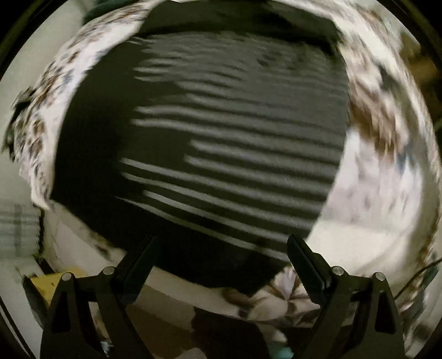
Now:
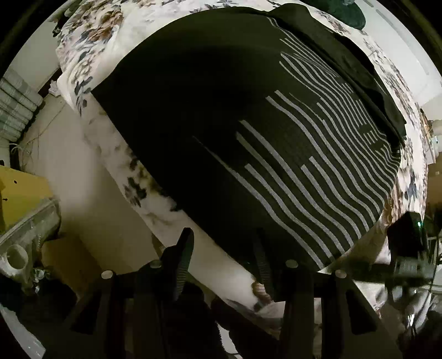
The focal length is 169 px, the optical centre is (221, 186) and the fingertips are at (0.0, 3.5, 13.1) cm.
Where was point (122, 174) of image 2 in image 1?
[92, 244]
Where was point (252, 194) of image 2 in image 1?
[158, 216]
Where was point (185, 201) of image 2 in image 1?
[127, 244]
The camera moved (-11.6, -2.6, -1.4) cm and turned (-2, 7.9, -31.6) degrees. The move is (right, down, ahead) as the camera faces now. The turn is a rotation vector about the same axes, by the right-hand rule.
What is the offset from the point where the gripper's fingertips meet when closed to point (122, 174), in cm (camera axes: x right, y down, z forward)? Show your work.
Same point in image 1: (92, 244)
Lens distortion: too large to triangulate
Estimated depth ≈ 17.5 cm
Right of the camera ≈ -11.8 cm
Down from the camera ≈ -1.5 cm
From the fingertips = (right, down, depth) - fingertips = (-11.8, -1.5, 17.5) - (0.0, 3.5, 13.1) = (-11.8, -5.0, 4.4) cm
Between the fingers? no
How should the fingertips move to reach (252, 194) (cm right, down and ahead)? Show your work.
Same point in image 1: (158, 216)
Lens distortion: small
Corrected for the turn = (158, 216) rotated by (2, -7.9, 31.6) degrees = (126, 166)
Shift in x = 126 - 252 = -126 px
Pixels from centre = 126 - 221 = -95 px
Depth = (focal length × move right - pixels from centre × move ahead) / shift = (169 × (-11.6) - (-95) × (-1.4)) / (-126) = (-1960.4 - 133) / (-126) = -2093.4 / (-126) = 16.6 cm
Right of the camera = (x - centre x) × depth / focal length = (252 - 221) × 16.6 / 169 = 3.0 cm
Down from the camera = (y - centre y) × depth / focal length = (194 - 186) × 16.6 / 169 = 0.8 cm
From the fingertips = (right, down, depth) - fingertips = (3.0, 0.8, 16.6) - (0.0, 3.5, 13.1) = (3.0, -2.7, 3.5) cm
Between the fingers? no
